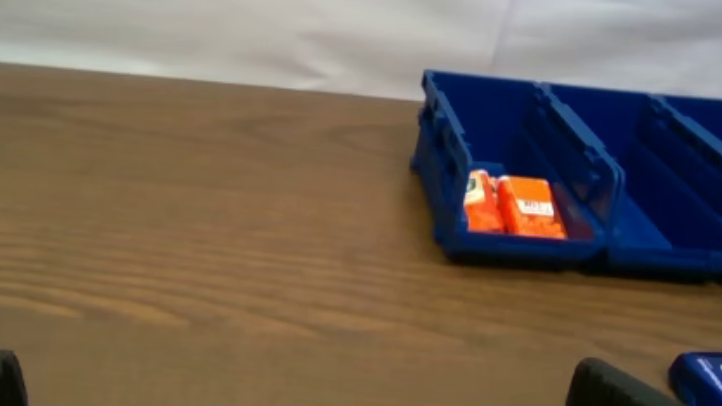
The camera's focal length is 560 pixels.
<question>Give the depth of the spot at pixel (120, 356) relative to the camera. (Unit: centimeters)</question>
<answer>~28.1 centimeters.</answer>
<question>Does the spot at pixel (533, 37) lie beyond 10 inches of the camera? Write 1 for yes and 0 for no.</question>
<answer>1</answer>
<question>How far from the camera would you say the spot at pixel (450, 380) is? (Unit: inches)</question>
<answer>~12.3 inches.</answer>
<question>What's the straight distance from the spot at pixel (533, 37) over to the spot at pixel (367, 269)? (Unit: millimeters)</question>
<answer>~338 millimeters.</answer>
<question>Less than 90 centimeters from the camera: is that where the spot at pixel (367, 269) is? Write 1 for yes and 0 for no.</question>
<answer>1</answer>
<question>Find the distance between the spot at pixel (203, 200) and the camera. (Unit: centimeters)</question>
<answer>~40.5 centimeters.</answer>
